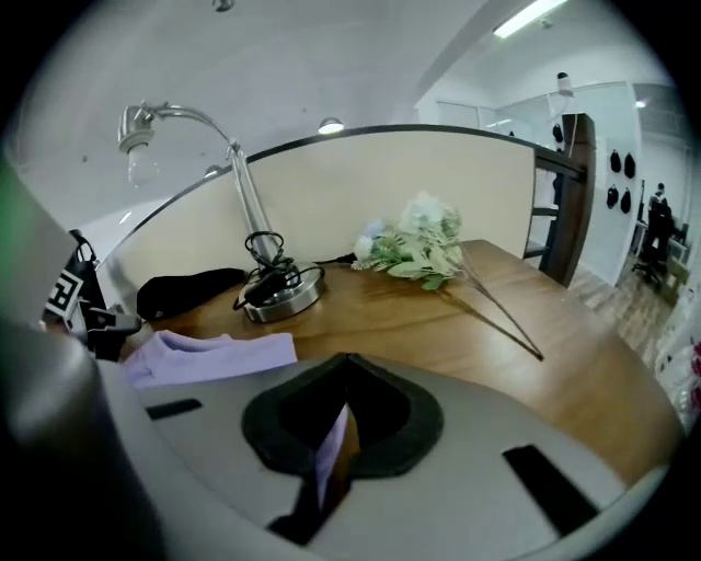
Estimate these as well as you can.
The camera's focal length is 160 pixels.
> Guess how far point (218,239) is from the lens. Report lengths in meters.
I'd estimate 0.350 m.
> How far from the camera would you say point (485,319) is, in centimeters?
I'd estimate 15.8 cm.
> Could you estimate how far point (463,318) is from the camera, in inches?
The camera is 6.7 in from point (463,318).
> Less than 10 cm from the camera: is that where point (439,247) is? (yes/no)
No
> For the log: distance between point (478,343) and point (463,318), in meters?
Approximately 0.038 m.
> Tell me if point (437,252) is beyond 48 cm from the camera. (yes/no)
No
